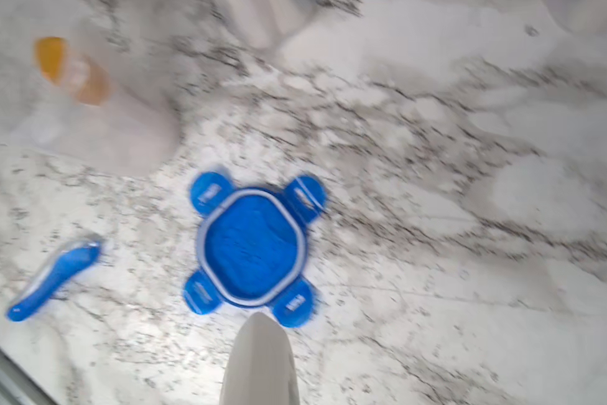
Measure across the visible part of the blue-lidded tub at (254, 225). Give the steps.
Actual size ≈ 8.6 cm
Opposite edges: (197, 244), (306, 251)
Size in the image = sqrt((306 - 197)^2 + (251 - 244)^2) = 109 px
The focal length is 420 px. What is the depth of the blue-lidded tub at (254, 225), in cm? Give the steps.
Distance from the camera = focal length * actual size / size in the image = 420 * 8.6 / 109 = 33.1 cm
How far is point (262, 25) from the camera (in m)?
0.290
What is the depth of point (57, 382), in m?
0.370
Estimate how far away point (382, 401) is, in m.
0.298
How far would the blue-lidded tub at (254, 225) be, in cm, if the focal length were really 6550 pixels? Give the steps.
Distance from the camera = focal length * actual size / size in the image = 6550 * 8.6 / 109 = 516.8 cm
